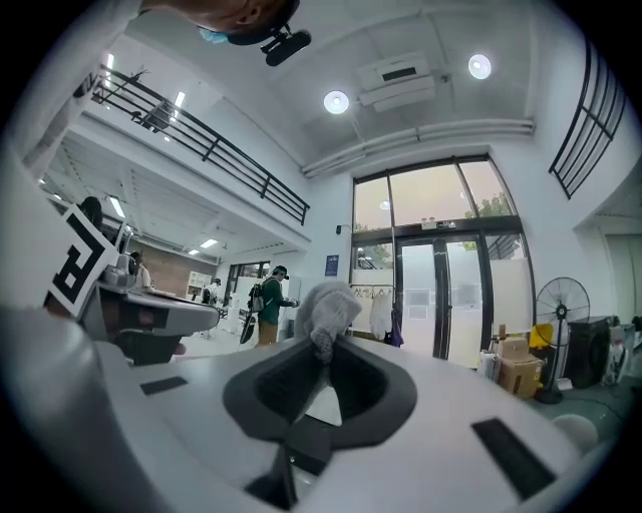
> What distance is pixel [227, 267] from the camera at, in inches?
205.5 in.
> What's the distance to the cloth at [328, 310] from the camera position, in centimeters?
10.6 cm.
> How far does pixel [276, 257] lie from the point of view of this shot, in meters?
4.263 m.
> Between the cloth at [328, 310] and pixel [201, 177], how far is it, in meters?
2.678 m.
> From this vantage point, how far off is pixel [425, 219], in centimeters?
266.8 cm.
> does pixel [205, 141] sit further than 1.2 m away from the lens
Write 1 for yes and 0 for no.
1
